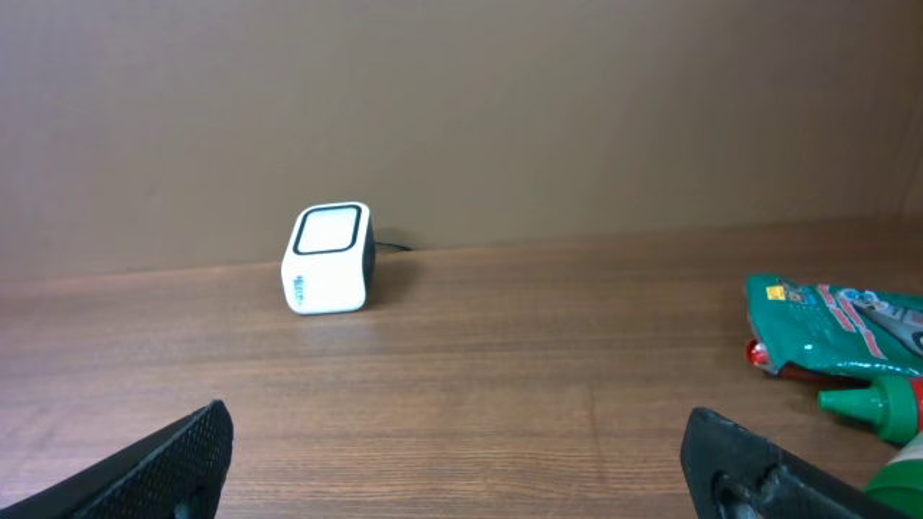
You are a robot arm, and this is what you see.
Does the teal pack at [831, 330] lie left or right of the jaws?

Right

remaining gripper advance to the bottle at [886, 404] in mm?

About 157 mm

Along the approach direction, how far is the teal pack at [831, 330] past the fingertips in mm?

About 216 mm

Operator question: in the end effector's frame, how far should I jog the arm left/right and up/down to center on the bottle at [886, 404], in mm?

Right by 268 mm, then down by 133 mm

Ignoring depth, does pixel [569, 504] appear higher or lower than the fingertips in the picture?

Lower

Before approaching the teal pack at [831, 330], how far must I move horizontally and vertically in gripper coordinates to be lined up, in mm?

Right by 272 mm, then down by 117 mm

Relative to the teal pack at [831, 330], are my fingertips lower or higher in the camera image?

Lower

